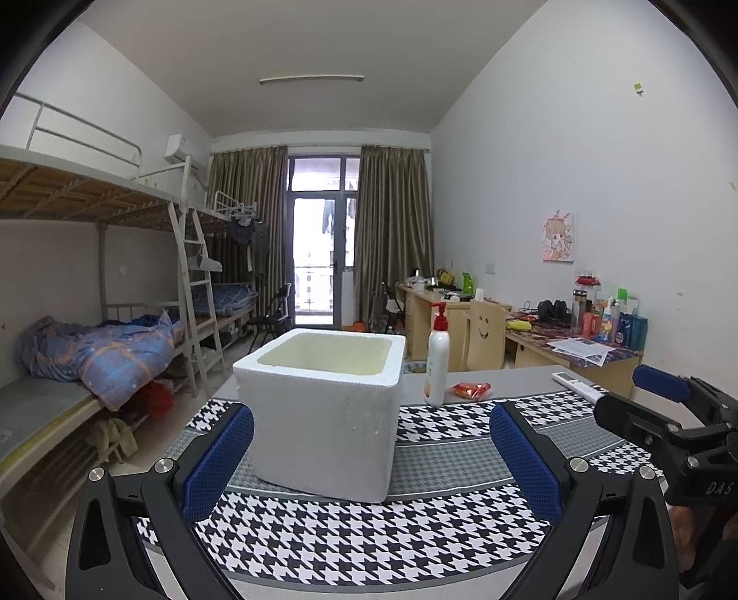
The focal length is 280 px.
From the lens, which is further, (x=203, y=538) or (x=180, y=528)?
(x=203, y=538)

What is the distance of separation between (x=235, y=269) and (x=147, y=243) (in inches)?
57.74

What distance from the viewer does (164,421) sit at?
1.453m

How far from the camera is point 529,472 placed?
7.4 cm

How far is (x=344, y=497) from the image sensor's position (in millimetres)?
284

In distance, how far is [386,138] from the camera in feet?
11.847

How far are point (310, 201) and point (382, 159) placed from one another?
121.8 cm

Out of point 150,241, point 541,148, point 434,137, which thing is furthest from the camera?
point 434,137

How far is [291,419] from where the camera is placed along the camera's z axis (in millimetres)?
270

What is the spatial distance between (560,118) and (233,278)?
4116 millimetres

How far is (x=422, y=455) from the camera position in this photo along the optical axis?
379 millimetres

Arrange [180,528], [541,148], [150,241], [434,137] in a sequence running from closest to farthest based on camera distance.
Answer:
[180,528] → [541,148] → [150,241] → [434,137]

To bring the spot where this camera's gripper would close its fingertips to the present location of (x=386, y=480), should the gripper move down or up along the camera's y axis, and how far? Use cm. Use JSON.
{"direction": "down", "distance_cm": 13.7}

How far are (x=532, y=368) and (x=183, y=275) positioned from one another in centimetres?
193.2

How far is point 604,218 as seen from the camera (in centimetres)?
103.6

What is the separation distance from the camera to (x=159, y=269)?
258.9 cm

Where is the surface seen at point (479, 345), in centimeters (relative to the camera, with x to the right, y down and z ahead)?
(56.7, 12.6, 142.1)

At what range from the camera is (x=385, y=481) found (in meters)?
0.273

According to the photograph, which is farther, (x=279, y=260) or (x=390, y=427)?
(x=279, y=260)

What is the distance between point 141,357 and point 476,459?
1.459 metres

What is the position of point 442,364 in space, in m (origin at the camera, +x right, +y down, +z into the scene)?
(0.128, 0.079, 0.505)

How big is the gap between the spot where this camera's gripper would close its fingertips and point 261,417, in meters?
0.199

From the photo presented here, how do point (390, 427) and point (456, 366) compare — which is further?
point (456, 366)

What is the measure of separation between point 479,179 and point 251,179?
3.080 meters

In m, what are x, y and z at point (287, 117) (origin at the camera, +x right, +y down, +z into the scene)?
(-1.200, -2.872, 3.126)

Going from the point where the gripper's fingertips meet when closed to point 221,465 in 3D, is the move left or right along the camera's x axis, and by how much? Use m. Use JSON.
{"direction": "left", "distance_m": 0.051}

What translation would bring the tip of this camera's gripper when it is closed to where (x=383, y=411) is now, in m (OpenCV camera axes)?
(0.010, 0.047, 0.122)
